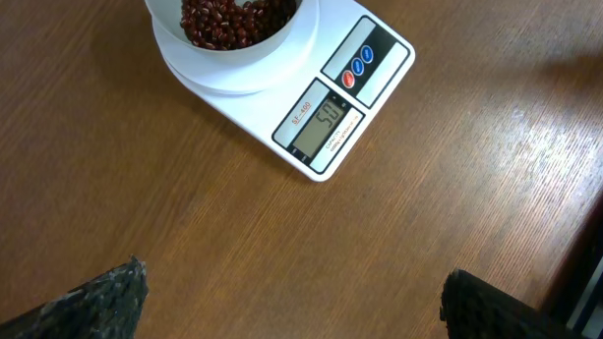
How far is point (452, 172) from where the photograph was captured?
0.29 metres

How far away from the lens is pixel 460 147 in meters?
0.30

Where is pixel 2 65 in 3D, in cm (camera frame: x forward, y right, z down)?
(30.8, -29.2, -10.2)

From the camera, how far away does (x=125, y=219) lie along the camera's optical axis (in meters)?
0.29

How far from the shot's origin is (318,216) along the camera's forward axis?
0.29 m

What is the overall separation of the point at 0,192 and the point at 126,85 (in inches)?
5.99

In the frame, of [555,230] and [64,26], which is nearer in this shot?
[555,230]

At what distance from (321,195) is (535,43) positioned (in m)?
0.26

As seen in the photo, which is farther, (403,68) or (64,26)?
(64,26)

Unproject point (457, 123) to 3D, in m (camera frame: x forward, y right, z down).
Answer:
(0.300, 0.147, -0.043)

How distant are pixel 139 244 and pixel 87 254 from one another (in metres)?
0.05

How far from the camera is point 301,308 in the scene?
0.28 m

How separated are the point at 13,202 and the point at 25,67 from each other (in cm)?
13.2

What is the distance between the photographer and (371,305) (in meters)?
0.28

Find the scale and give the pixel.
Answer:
(378,53)

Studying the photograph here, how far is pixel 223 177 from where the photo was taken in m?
0.29

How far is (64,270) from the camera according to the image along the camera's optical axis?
28.5 cm
